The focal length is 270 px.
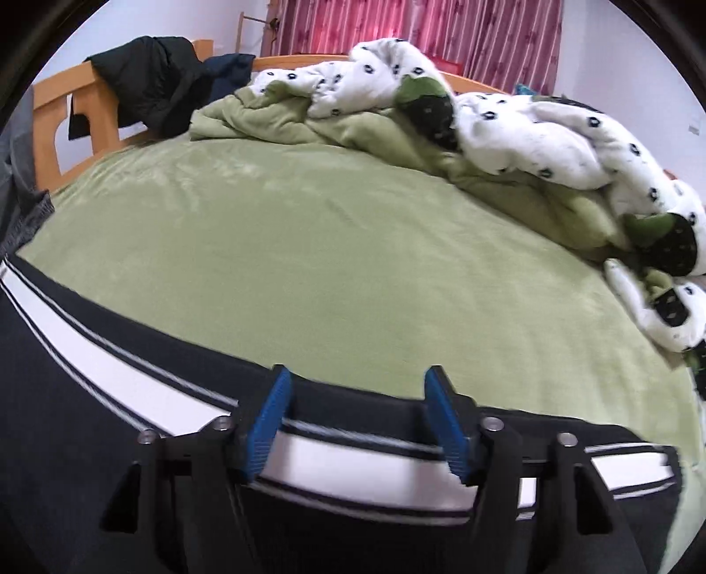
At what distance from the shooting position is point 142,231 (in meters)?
0.270

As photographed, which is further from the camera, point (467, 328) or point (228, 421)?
point (467, 328)

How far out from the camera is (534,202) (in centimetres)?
41.2

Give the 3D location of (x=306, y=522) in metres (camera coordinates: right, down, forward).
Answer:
(-0.026, 0.110, 0.100)

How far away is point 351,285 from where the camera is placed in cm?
24.6

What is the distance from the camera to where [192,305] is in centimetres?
20.4

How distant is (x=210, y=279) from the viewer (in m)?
0.228

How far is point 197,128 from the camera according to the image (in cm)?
57.7

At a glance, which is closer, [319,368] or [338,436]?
[338,436]

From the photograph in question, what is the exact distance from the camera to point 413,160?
19.86 inches

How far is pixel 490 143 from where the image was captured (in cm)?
35.9

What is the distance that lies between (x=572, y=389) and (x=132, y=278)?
457mm

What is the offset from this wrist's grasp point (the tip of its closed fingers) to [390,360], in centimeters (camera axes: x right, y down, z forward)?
(2.3, 0.8, 6.8)

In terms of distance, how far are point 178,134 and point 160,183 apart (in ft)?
1.798

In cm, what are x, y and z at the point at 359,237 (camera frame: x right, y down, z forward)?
(0.2, -7.1, 30.2)

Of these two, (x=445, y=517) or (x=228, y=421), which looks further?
(x=445, y=517)

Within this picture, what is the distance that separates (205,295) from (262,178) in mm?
271

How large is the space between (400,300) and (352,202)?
0.617 ft

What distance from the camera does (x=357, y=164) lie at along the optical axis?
0.487 meters

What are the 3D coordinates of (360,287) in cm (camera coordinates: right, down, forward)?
(0.2, -1.2, 24.7)

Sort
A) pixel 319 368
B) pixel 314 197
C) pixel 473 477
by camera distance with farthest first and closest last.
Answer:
pixel 314 197 → pixel 319 368 → pixel 473 477

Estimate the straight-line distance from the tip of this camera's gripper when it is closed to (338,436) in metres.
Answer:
0.040

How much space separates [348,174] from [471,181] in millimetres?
237

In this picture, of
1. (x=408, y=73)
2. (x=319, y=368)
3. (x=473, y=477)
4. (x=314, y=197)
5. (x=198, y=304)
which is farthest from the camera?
(x=408, y=73)

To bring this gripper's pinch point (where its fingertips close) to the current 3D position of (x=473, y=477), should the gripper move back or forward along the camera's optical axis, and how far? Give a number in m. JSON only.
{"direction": "back", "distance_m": 0.069}

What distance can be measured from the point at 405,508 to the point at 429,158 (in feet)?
1.870

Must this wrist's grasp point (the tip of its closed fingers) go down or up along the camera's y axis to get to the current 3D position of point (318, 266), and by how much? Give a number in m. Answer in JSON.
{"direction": "up", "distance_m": 0.070}
